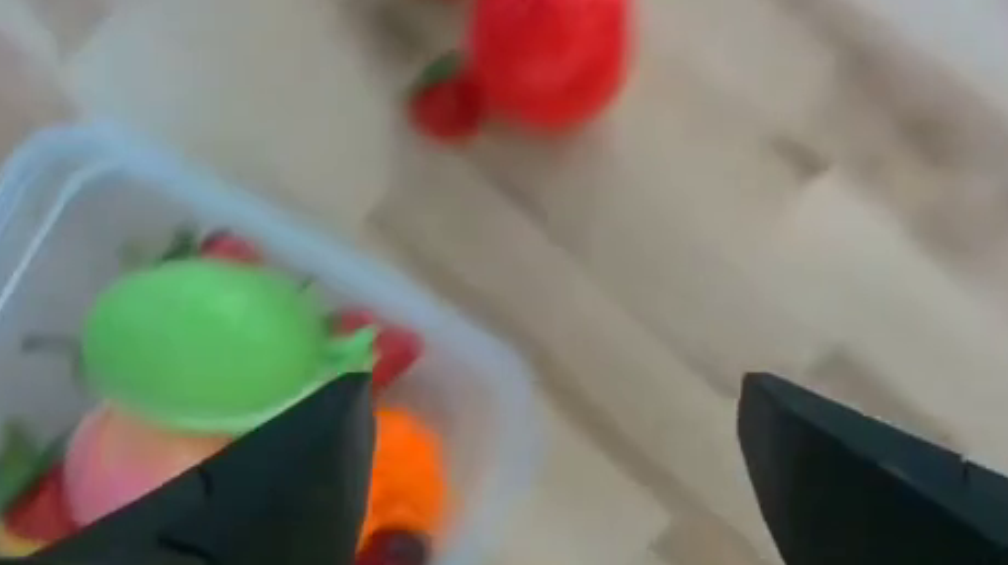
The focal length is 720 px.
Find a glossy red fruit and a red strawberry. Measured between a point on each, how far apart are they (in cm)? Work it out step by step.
Glossy red fruit: at (553, 3), depth ≈ 21.3 cm
Red strawberry: at (448, 97), depth ≈ 24.9 cm
Offset across the image ≈ 4.0 cm
Depth offset = 24.9 - 21.3 = 3.6 cm
Total distance = √(offset across the image² + depth offset²) = √(4.0² + 3.6²) = 5.4 cm
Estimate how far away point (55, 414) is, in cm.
26.3
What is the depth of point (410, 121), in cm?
26.7
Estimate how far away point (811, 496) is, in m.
0.088
